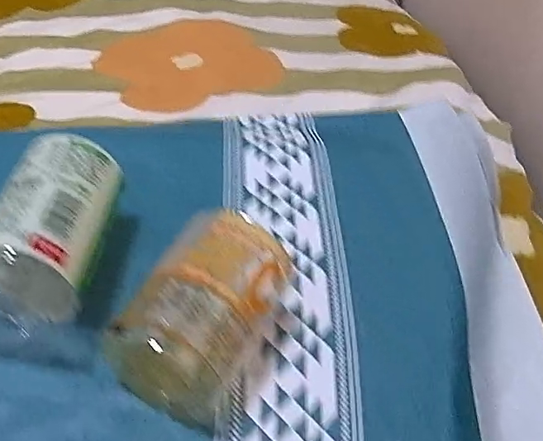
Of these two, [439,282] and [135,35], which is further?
[135,35]

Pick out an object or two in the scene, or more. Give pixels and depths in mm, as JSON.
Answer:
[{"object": "flowered bedding", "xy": [64, 40], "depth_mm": 771}]

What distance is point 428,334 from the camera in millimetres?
257

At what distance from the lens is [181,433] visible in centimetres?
20.7

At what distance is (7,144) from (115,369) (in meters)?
0.203

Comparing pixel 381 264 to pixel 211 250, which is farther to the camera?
pixel 381 264

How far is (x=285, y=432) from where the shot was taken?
0.214 metres

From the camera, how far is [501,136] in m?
0.624

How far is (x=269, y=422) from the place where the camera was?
0.216m

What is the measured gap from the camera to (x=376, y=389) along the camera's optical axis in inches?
9.18

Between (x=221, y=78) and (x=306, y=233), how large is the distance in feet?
1.573

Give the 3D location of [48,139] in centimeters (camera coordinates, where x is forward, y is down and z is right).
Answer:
(24.3, -4.5, -11.2)

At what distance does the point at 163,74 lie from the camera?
712 mm

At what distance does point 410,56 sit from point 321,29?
0.163 meters

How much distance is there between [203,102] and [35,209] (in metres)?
0.490

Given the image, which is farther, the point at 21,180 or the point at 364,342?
the point at 364,342

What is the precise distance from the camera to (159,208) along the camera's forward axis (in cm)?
29.5

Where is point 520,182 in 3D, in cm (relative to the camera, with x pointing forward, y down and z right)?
(53.1, -5.2, 28.6)
